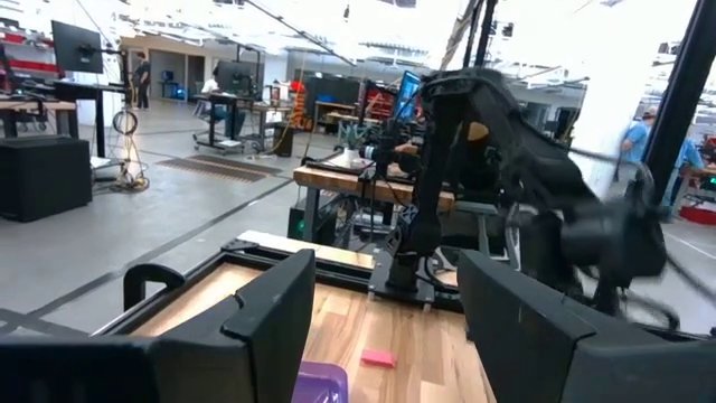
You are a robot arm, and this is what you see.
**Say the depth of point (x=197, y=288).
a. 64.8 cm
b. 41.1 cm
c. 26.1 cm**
a

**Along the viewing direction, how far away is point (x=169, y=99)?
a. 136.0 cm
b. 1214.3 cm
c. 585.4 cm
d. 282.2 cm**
c

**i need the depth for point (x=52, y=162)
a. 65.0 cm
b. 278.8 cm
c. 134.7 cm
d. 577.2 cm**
b

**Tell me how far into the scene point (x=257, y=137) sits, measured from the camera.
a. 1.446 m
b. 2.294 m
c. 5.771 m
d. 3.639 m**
c

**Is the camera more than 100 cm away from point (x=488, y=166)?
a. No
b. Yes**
b

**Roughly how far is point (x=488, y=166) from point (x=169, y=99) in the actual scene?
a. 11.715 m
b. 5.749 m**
b

